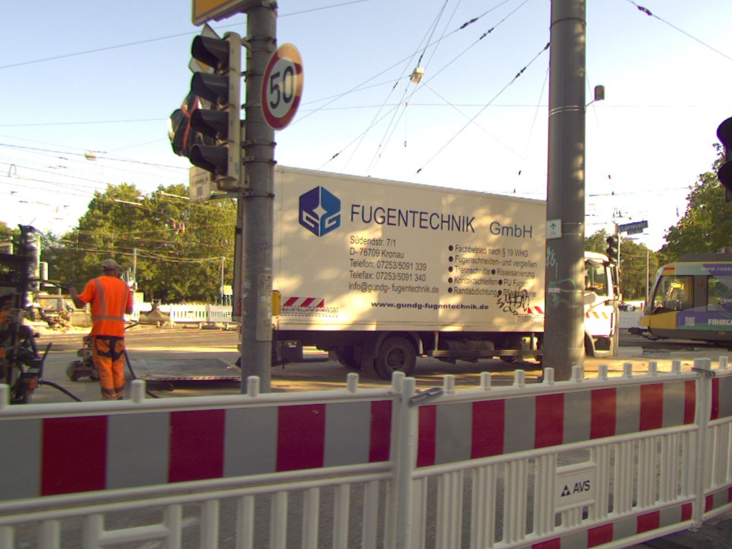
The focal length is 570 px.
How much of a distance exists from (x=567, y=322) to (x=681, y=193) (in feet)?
196

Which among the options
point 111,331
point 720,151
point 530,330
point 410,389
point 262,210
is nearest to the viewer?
point 262,210

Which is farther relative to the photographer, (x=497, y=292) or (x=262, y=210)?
(x=497, y=292)

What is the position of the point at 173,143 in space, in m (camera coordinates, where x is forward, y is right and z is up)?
(4.99, -1.65, 1.08)

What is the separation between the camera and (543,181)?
32.5ft

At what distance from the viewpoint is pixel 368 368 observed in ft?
33.5

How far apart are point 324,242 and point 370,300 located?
125 cm

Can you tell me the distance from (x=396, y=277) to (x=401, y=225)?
88 centimetres

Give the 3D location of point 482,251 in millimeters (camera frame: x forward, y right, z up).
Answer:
(10903, 2224, 413)

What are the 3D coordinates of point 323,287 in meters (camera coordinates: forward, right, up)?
(9.44, -0.70, -0.20)

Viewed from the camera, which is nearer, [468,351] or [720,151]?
[720,151]

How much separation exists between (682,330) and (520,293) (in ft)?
42.3

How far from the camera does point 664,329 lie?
21086 millimetres

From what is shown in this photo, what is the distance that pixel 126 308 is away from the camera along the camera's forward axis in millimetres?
7175

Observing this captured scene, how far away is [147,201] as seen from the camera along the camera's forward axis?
246ft

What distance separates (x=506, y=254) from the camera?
11116 mm

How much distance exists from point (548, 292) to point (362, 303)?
10.3 feet

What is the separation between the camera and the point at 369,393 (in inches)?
332

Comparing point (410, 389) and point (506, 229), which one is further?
point (506, 229)

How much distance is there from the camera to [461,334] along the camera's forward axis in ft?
35.8

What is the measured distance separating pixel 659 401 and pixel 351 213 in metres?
6.99

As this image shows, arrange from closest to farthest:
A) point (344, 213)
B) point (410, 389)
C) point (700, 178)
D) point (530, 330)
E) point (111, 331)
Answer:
point (111, 331) → point (410, 389) → point (344, 213) → point (530, 330) → point (700, 178)

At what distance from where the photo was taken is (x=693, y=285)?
2072 centimetres
